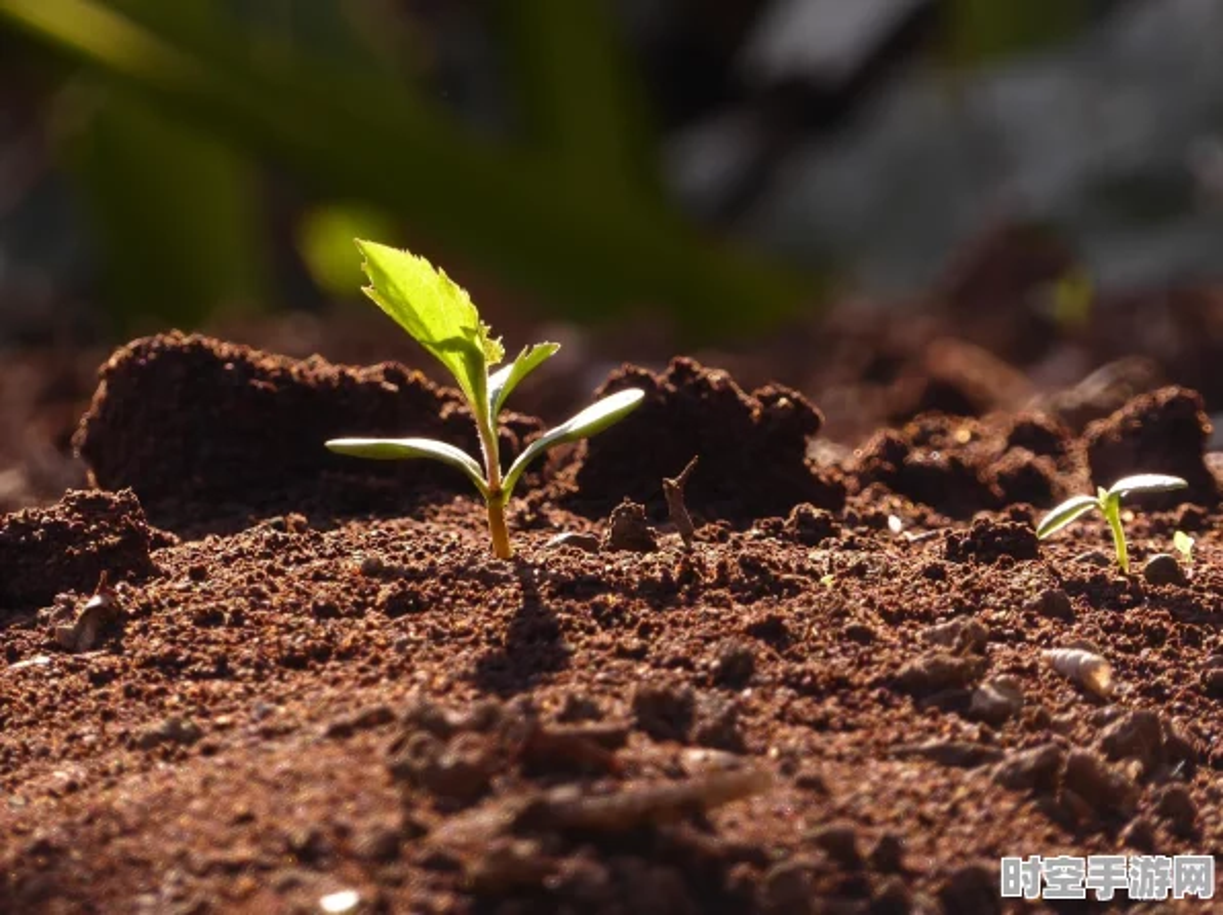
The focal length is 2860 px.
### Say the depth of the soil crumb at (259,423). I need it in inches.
16.5 in

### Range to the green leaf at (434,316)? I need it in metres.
0.365 m

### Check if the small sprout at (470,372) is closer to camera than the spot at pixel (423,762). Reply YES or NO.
NO

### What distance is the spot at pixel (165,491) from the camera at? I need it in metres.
0.419 m

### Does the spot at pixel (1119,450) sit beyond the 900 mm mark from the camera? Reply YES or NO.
NO

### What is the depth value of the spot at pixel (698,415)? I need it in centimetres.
41.4 cm

